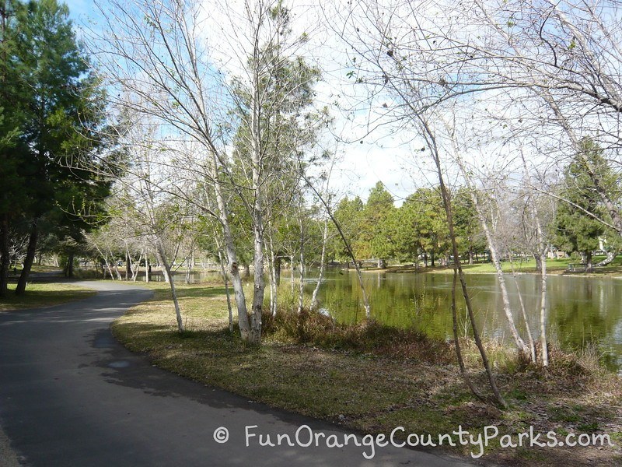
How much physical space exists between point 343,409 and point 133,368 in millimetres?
4192

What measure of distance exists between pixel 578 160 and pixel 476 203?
9.85 feet

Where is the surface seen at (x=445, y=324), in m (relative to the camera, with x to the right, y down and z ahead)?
(4.76, 3.22, 15.19)

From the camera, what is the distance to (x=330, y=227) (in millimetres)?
14766

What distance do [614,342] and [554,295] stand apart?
1324cm

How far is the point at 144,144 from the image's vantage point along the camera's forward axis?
884cm

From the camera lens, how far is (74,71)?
19000 mm

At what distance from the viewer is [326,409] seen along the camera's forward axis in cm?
542

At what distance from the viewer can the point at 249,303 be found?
17.5m

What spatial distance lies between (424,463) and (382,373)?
3293mm

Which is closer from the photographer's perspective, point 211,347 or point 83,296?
point 211,347

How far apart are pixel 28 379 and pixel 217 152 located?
5.14 m

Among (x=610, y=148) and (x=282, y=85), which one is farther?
(x=282, y=85)

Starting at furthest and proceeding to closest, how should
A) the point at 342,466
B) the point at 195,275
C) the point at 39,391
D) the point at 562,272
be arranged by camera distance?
the point at 195,275, the point at 562,272, the point at 39,391, the point at 342,466

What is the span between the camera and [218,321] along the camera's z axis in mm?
13602

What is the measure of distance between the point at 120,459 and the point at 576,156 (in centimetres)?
631

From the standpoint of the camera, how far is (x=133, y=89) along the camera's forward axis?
8.18 metres

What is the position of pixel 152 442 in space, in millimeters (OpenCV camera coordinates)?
(-1646, 2171, 4477)

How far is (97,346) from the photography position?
954 centimetres

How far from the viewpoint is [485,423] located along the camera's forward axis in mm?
4984

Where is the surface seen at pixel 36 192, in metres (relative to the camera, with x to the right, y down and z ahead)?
(-11.77, -1.75, 18.48)

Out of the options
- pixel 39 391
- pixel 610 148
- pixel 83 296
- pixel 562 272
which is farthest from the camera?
pixel 562 272

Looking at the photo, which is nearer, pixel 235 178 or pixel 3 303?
pixel 235 178
